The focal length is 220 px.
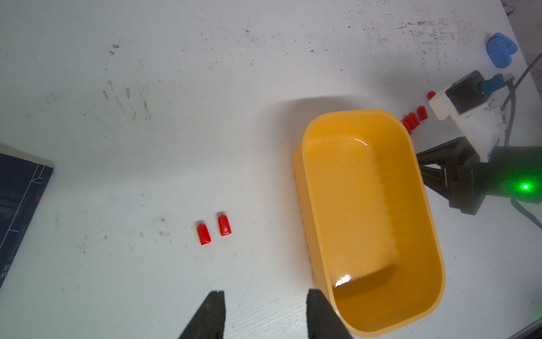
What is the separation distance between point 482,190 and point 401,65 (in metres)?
0.256

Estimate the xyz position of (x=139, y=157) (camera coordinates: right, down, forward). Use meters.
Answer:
(-0.165, -0.013, 0.276)

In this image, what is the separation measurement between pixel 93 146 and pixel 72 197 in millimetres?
60

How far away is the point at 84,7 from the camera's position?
0.294m

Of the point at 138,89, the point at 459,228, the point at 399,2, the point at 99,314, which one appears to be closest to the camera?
the point at 99,314

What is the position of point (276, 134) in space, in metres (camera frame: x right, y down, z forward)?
(0.007, -0.047, 0.330)

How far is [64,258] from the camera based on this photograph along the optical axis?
236mm

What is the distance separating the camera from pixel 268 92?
1.118ft

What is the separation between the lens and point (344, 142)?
1.159ft

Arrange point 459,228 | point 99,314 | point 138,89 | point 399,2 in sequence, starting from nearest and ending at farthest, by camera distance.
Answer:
point 99,314
point 138,89
point 459,228
point 399,2

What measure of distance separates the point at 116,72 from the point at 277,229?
0.940 ft

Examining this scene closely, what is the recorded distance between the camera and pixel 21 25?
0.885 ft

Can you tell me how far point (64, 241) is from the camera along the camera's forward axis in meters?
0.239

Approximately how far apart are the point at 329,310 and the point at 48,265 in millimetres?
305

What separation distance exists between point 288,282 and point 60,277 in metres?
0.259

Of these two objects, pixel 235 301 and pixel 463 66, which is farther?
pixel 463 66

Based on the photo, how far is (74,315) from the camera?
228 mm

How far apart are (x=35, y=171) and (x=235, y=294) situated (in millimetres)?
259

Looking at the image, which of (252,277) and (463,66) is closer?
(252,277)

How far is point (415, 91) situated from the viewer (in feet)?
1.381

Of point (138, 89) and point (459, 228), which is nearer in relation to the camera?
point (138, 89)

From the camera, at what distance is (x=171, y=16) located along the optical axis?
32.4 cm

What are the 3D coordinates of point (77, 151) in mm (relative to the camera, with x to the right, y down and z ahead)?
(-229, -20, 259)
